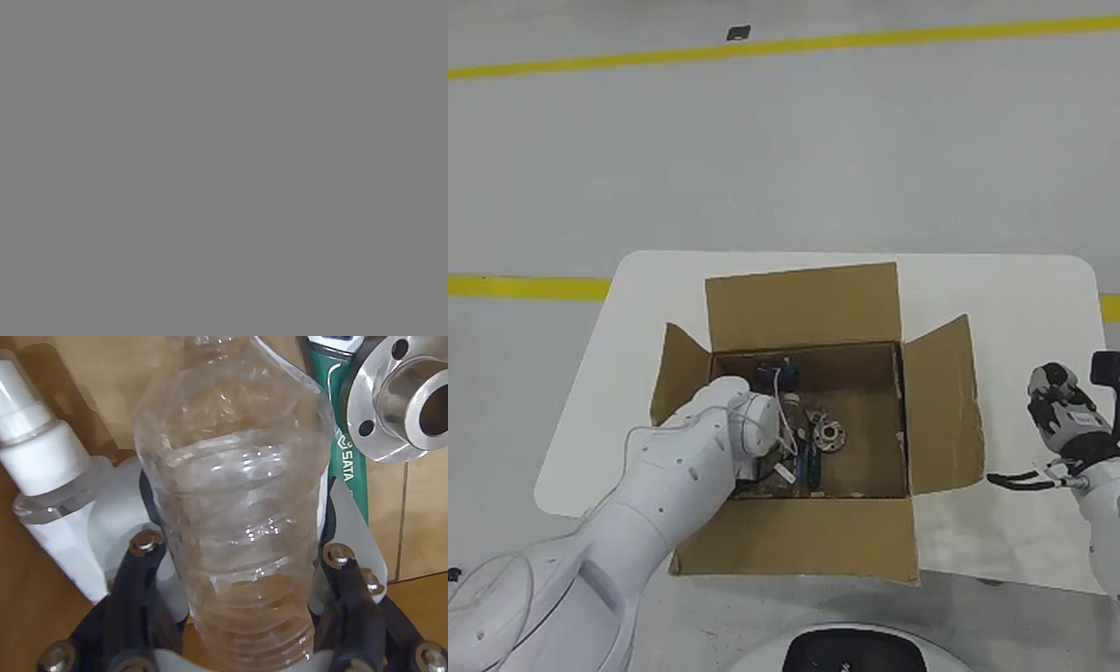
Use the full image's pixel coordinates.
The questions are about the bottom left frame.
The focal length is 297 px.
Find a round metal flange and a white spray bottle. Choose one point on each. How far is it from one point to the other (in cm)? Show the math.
Round metal flange: at (413, 394), depth ≈ 10.1 cm
White spray bottle: at (30, 433), depth ≈ 10.4 cm
Offset in the image plane ≈ 13.7 cm
Depth offset = 10.4 − 10.1 = 0.3 cm
Straight-line distance = √(offset in the image plane² + depth offset²) = √(13.7² + 0.3²) = 13.7 cm
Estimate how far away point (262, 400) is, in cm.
8.5
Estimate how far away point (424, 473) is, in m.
0.152
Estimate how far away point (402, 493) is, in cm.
15.8
